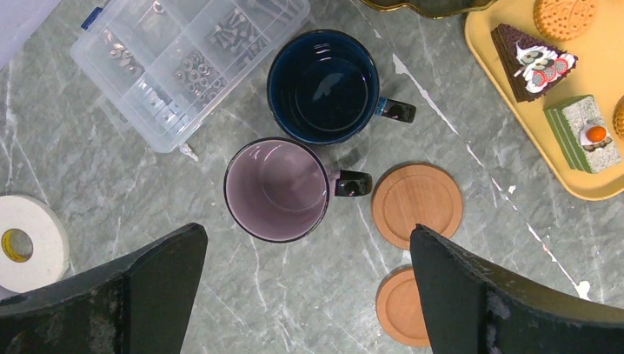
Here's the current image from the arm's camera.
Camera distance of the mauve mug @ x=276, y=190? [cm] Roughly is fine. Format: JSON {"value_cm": 39}
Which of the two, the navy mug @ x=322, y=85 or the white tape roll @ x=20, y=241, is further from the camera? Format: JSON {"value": "white tape roll"}
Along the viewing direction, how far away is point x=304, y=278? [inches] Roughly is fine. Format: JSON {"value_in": 16}
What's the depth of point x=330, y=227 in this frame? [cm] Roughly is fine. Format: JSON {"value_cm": 40}
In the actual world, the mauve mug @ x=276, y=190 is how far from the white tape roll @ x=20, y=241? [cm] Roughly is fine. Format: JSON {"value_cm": 33}
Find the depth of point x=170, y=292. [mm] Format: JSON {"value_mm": 116}
